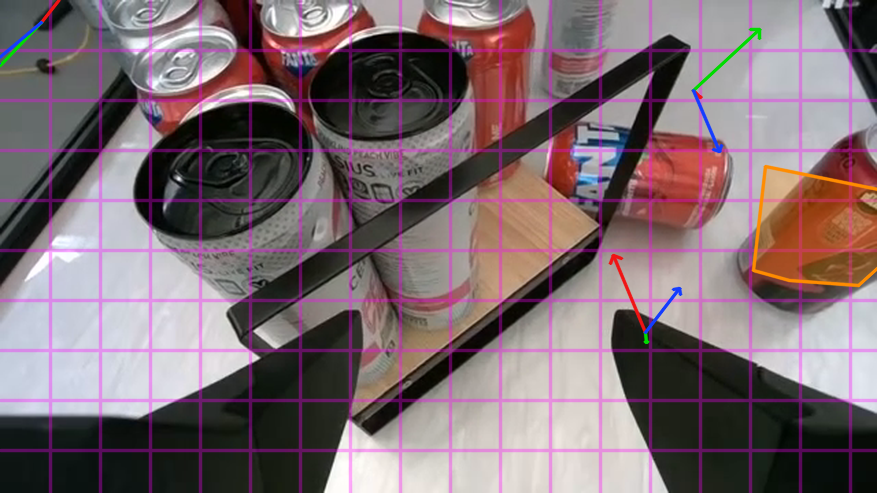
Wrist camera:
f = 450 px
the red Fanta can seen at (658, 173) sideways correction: 13.4 cm to the right
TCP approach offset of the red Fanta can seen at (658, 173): 20.0 cm
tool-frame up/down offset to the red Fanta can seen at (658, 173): 0.3 cm up
